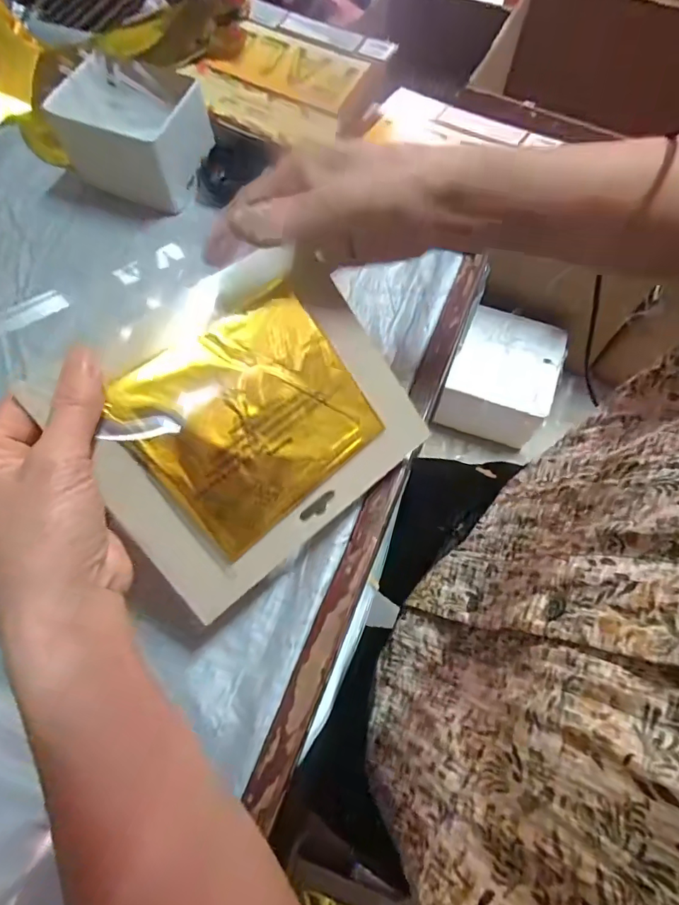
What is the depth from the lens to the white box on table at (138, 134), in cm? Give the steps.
Edge pixels: (50, 92), (207, 156)
True span across the line of sight: about 16.5 cm
Span in pixels = sqrt((207 - 50)^2 + (156 - 92)^2) = 170 px
Focal length: about 500 px
Distance from the camera = focal length * true span / span in pixels = 500 * 16.5 / 170 = 48.5 cm
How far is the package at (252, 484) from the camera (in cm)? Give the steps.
Edge pixels: (116, 521), (360, 322)
True span across the line of sight: about 19.2 cm
Span in pixels = sqrt((360 - 116)^2 + (521 - 322)^2) = 315 px
Distance from the camera = focal length * true span / span in pixels = 500 * 19.2 / 315 = 30.5 cm
